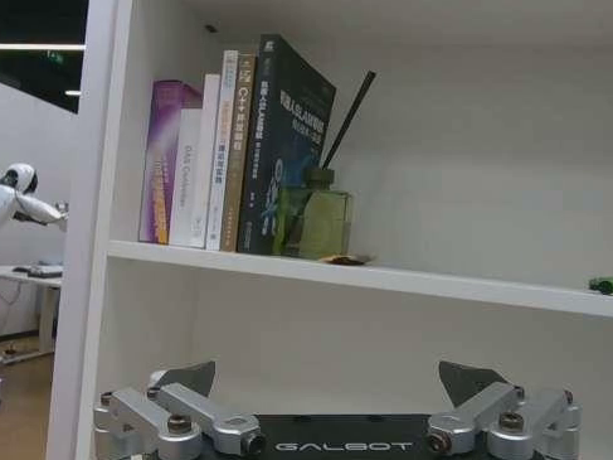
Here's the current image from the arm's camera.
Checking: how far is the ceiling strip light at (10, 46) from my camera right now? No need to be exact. 6252 millimeters
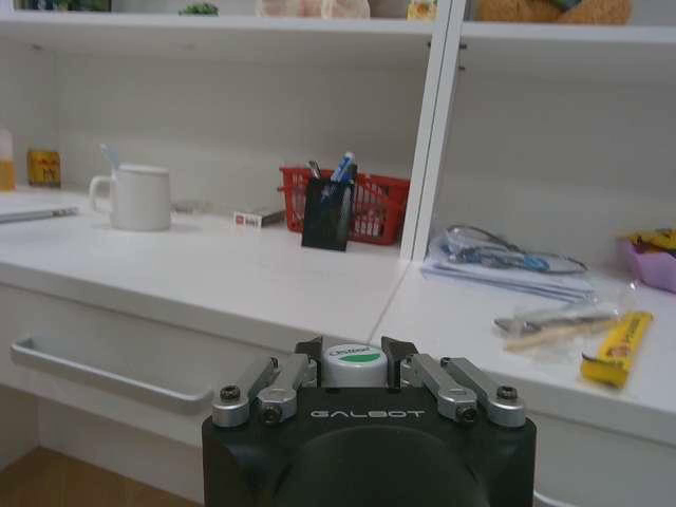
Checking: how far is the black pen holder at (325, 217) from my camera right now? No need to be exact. 637 millimeters
